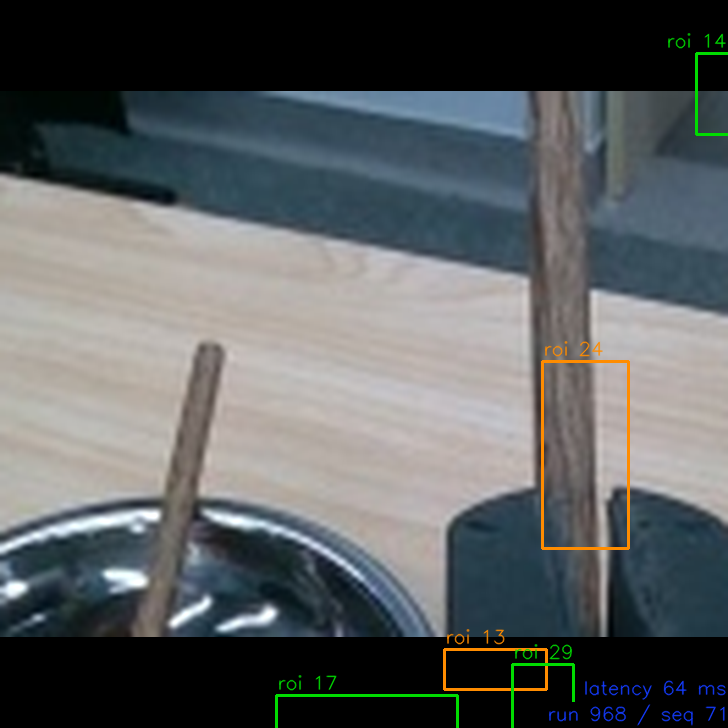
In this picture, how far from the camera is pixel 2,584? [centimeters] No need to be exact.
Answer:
Roughly 27 centimetres.
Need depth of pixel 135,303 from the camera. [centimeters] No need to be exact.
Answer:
Roughly 44 centimetres.
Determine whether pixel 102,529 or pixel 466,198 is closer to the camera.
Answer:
Pixel 102,529.
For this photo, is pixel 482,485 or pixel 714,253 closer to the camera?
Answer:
Pixel 482,485.
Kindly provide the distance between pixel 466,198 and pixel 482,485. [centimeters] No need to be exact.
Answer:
Roughly 130 centimetres.
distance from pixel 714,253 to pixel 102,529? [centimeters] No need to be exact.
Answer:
Roughly 130 centimetres.
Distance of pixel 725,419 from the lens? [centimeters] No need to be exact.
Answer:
Roughly 35 centimetres.
